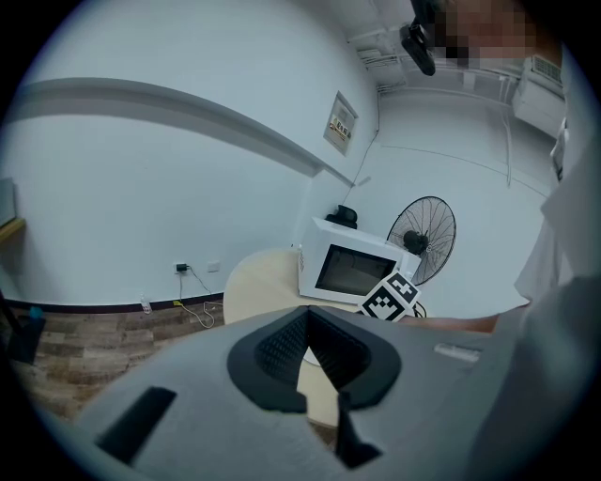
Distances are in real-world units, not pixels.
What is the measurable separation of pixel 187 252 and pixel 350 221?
169.7 cm

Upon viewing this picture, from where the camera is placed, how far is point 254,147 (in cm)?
94.2

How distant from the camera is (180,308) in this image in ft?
2.887

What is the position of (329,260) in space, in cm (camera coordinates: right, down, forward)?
(8.2, 7.3, 44.5)

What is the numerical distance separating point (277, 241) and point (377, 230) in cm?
121.5

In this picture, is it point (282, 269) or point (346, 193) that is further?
point (346, 193)

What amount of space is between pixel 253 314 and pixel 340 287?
30.1cm

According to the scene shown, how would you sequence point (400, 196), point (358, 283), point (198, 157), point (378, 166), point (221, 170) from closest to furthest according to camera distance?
point (358, 283) < point (198, 157) < point (221, 170) < point (400, 196) < point (378, 166)

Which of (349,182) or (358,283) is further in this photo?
(349,182)

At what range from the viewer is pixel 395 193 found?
4.926 feet

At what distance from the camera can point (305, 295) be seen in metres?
0.475

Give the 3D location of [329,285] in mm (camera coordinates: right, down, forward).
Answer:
(89, 164, 472)

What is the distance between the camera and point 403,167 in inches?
56.30

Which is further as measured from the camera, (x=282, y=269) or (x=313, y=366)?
(x=282, y=269)

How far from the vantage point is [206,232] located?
0.918m

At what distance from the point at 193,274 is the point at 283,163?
1181mm

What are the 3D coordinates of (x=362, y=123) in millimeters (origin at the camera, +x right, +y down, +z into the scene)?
(746, -1436, 1416)

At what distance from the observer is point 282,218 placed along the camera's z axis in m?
1.370

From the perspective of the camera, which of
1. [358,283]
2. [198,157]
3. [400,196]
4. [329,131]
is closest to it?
[358,283]

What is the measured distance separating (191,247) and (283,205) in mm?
855

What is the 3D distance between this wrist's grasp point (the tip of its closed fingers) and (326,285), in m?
0.384

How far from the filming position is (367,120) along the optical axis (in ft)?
4.781

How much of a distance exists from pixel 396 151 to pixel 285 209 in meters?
1.608

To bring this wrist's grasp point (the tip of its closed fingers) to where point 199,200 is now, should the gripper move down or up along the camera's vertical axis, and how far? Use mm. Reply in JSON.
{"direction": "up", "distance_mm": 305}

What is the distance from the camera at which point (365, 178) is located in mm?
1722

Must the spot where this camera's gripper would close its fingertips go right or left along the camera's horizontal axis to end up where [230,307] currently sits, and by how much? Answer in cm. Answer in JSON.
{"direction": "left", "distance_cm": 20.6}

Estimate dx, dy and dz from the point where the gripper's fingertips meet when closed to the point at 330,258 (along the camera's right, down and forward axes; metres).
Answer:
(0.077, 0.013, 0.333)
